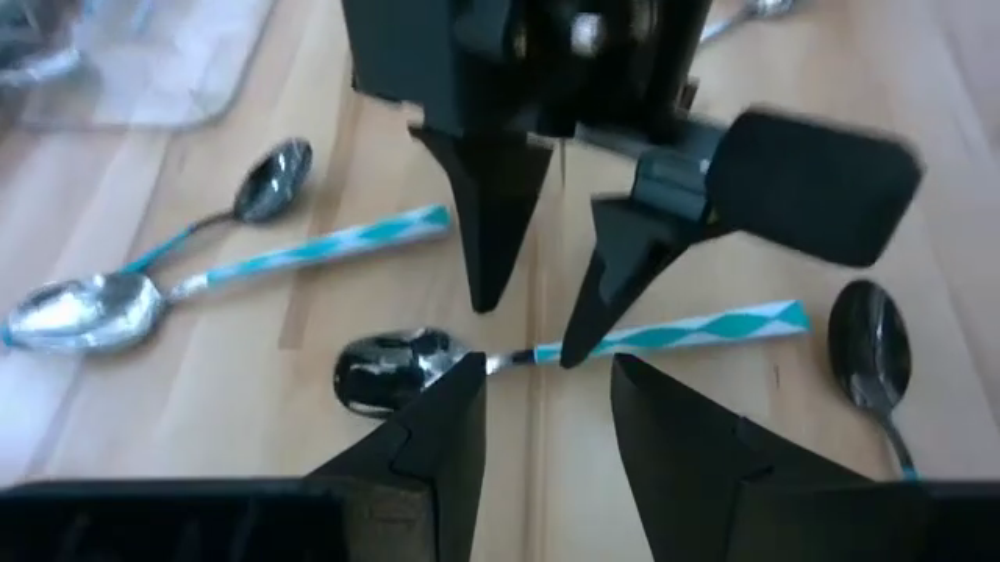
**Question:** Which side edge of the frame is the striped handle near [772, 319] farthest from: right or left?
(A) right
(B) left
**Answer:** B

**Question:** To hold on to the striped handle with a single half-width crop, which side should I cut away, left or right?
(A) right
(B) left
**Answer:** B

